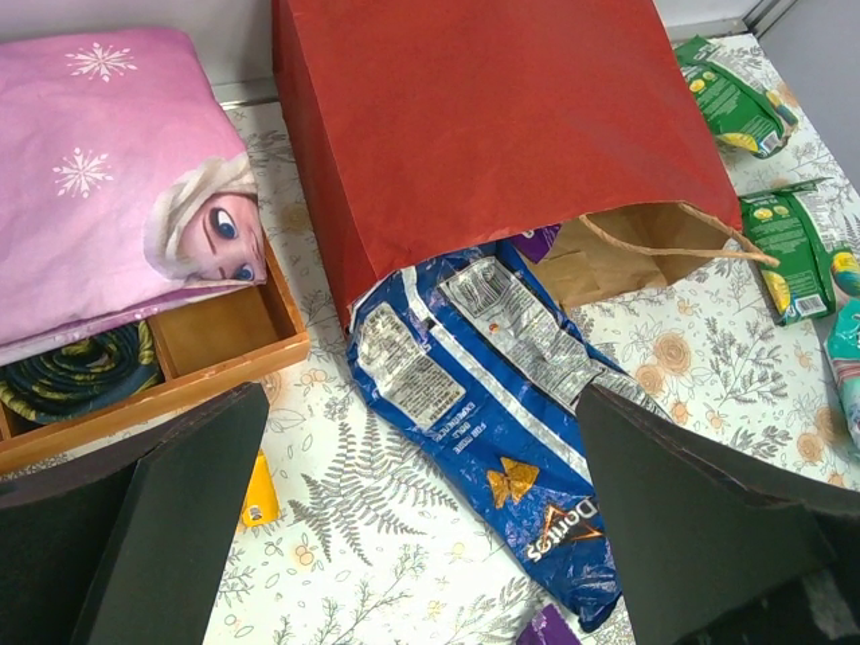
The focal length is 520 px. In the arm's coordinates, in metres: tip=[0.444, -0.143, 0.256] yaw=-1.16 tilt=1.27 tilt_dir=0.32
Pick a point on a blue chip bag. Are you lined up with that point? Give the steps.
Blue chip bag: pixel (466, 359)
Where the gripper would land if lowered vertically: (330, 481)
Error right in the image: about 0.099 m
Error up in the image: about 0.094 m
Image right, in the arm's axes = (cos(yaw), sin(yaw)) = (cos(-1.16), sin(-1.16)) = (0.399, -0.917)
Image up, in the arm's axes = (-sin(yaw), cos(yaw)) = (0.917, 0.399)
Move = error right * image right + error up * image up = 0.099 * (0.399, -0.917) + 0.094 * (0.917, 0.399) = (0.126, -0.053) m
Target = tip + move = (0.444, -0.143) + (0.126, -0.053) = (0.570, -0.196) m
Distance to move = sqrt(0.126^2 + (-0.053)^2) = 0.137 m
Lined up (within 0.02 m)? 0.137 >= 0.02, so no
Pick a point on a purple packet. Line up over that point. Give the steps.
Purple packet: pixel (551, 621)
Where the gripper would land if lowered vertically: (330, 481)
Error right in the image: about 0.156 m
Error up in the image: about -0.092 m
Image right, in the arm's axes = (cos(yaw), sin(yaw)) = (cos(-1.16), sin(-1.16)) = (0.399, -0.917)
Image up, in the arm's axes = (-sin(yaw), cos(yaw)) = (0.917, 0.399)
Move = error right * image right + error up * image up = 0.156 * (0.399, -0.917) + (-0.092) * (0.917, 0.399) = (-0.022, -0.180) m
Target = tip + move = (0.444, -0.143) + (-0.022, -0.180) = (0.422, -0.323) m
Distance to move = sqrt((-0.022)^2 + (-0.180)^2) = 0.181 m
Lined up before moving (within 0.02 m)? 0.181 >= 0.02, so no
